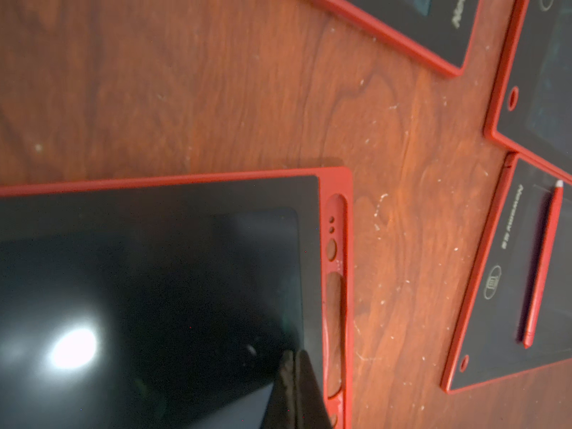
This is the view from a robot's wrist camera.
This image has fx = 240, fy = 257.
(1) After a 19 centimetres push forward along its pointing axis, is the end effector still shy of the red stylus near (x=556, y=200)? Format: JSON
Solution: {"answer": false}
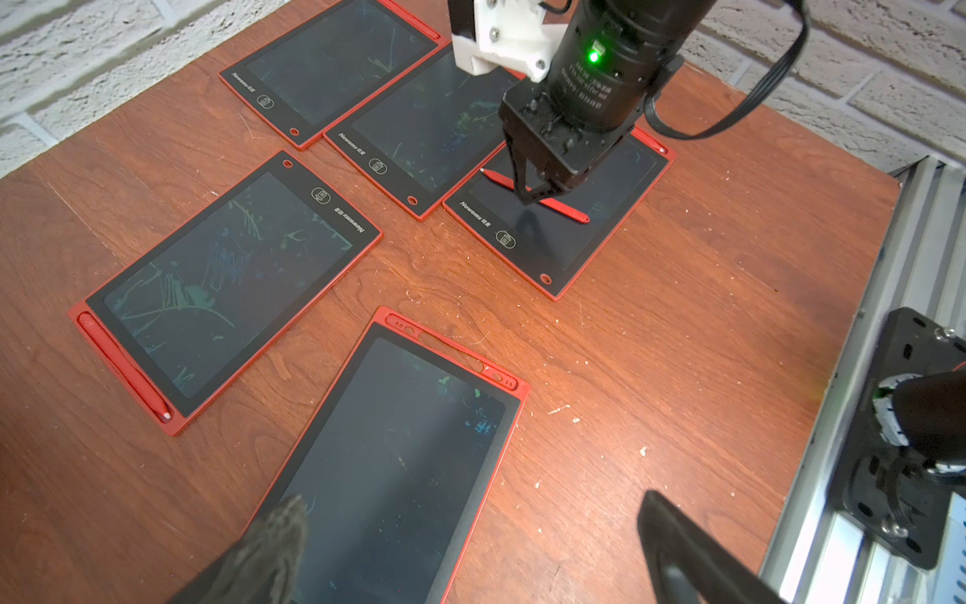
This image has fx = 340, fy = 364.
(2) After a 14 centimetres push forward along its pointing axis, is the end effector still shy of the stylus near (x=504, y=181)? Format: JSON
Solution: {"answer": true}
